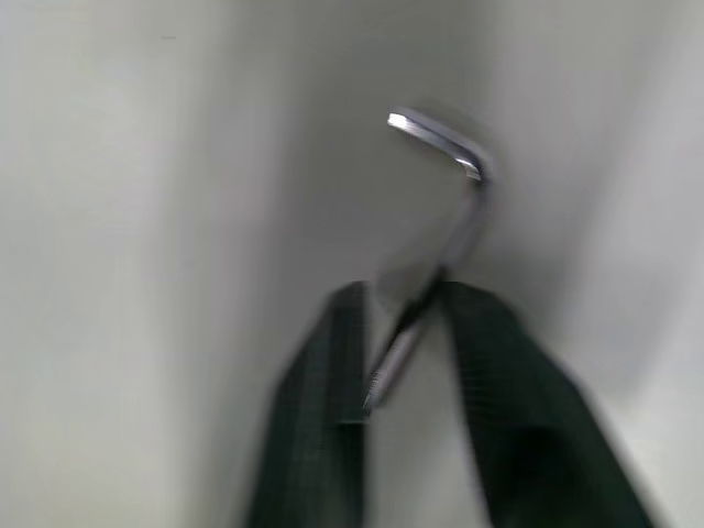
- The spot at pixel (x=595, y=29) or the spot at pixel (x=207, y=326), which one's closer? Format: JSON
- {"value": "spot at pixel (x=595, y=29)"}
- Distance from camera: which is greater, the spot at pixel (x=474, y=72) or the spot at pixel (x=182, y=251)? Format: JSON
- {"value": "spot at pixel (x=182, y=251)"}
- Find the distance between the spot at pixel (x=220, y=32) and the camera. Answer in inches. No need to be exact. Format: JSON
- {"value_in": 4}
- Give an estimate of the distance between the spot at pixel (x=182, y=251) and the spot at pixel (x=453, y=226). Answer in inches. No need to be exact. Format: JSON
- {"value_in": 3}
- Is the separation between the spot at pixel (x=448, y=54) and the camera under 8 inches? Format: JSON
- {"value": true}
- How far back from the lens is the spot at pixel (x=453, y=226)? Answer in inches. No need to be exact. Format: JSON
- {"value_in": 4}
